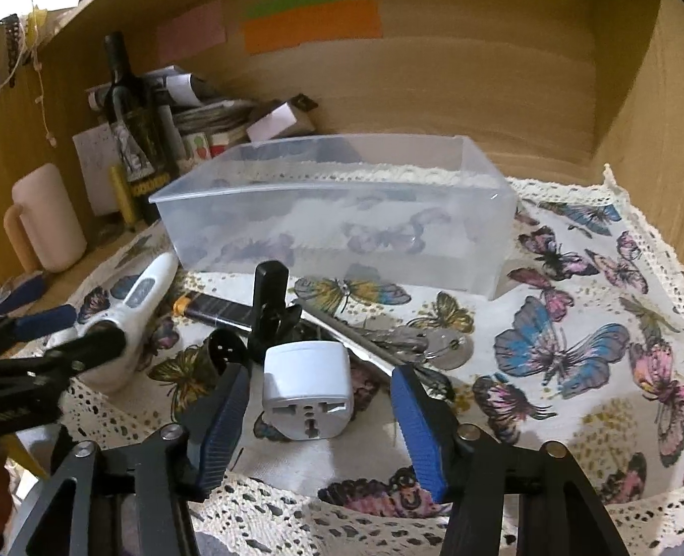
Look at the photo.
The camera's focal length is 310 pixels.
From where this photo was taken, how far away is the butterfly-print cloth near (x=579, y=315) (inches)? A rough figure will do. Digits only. 7
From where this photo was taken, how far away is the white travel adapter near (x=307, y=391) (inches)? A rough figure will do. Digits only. 4
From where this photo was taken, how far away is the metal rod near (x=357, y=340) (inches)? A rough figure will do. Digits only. 6
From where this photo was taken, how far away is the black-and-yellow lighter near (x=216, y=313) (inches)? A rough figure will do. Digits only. 7
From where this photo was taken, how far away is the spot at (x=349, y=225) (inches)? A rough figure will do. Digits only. 8
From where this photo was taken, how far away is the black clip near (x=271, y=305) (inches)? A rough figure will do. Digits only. 6
